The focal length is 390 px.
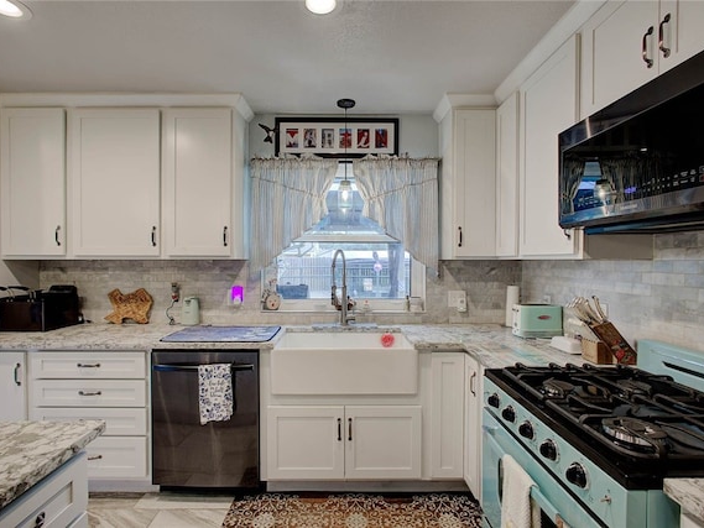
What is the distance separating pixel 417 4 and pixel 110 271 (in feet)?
8.52

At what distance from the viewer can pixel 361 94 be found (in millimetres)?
2485

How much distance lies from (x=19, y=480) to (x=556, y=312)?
7.88 ft

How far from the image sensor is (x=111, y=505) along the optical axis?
2150 mm

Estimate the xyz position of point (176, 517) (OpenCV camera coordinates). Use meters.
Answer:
(-0.94, 1.36, 2.05)

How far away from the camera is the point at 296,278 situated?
294 cm

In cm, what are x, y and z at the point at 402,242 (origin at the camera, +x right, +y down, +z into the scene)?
(36, -15, 278)

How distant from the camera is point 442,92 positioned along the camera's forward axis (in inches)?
97.9

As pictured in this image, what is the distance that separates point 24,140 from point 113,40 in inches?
45.3

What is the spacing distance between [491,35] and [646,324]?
58.8 inches

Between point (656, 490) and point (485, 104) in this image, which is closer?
point (656, 490)

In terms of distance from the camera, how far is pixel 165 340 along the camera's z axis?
2.19m

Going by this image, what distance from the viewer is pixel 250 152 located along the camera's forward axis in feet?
9.40

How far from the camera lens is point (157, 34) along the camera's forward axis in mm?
1815

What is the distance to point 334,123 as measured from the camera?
280 centimetres

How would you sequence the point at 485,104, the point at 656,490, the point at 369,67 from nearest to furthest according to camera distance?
the point at 656,490
the point at 369,67
the point at 485,104

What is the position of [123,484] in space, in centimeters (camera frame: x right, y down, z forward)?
(-133, 128, 222)

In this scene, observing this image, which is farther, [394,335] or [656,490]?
[394,335]

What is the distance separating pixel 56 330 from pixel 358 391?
1.99m

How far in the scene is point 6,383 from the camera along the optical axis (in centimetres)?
215

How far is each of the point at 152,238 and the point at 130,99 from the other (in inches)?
35.3

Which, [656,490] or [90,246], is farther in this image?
[90,246]

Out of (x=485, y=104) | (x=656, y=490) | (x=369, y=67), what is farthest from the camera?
(x=485, y=104)
